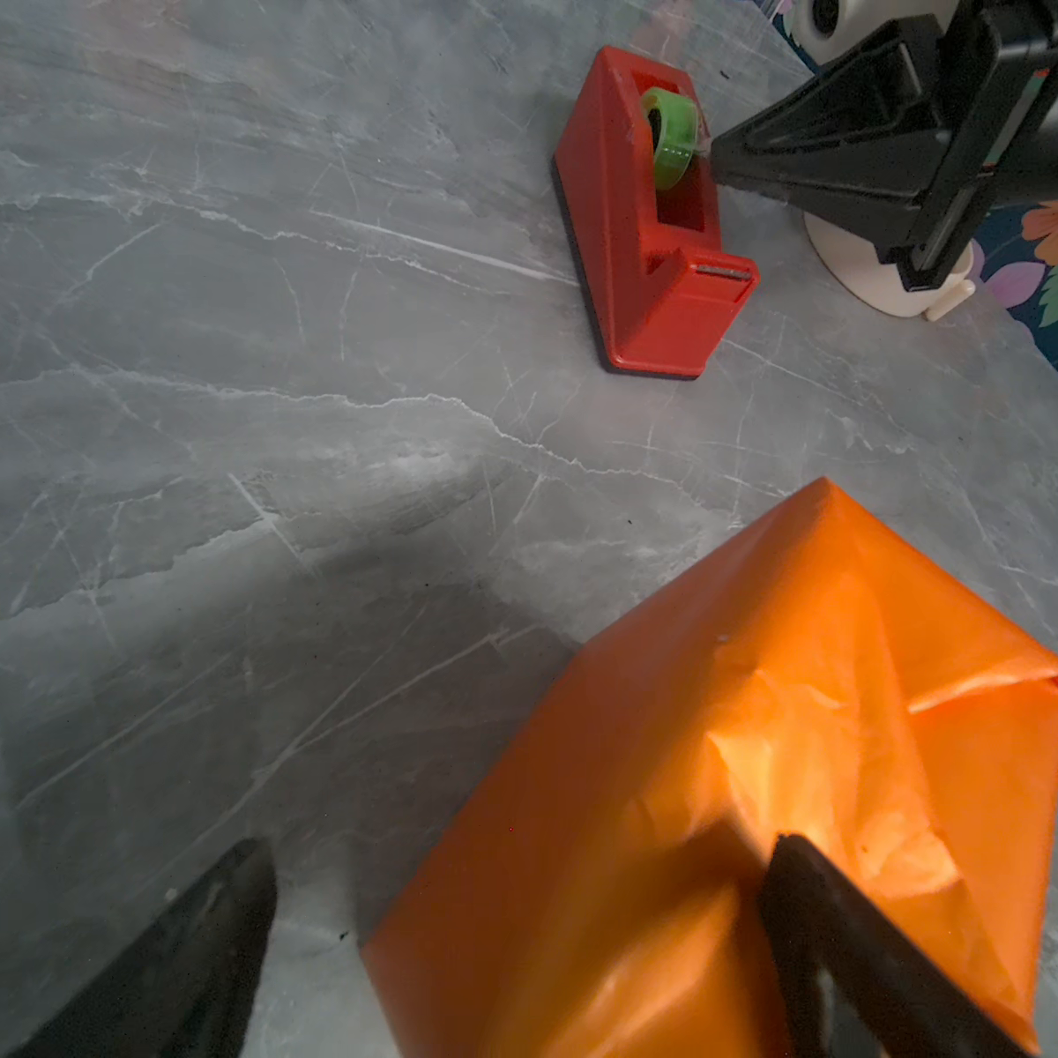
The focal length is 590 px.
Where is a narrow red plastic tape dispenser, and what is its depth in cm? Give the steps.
Position in the image: (656, 265)
Edges: (571, 233), (718, 194)
Size in pixels = √((718 - 571)² + (233 - 194)²) = 152 px
Real size ≈ 7.9 cm
Distance = focal length × real size / size in pixels = 590 × 7.9 / 152 = 30.7 cm
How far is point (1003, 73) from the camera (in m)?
0.19
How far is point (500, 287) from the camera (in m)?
0.31
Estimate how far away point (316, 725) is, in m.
0.20
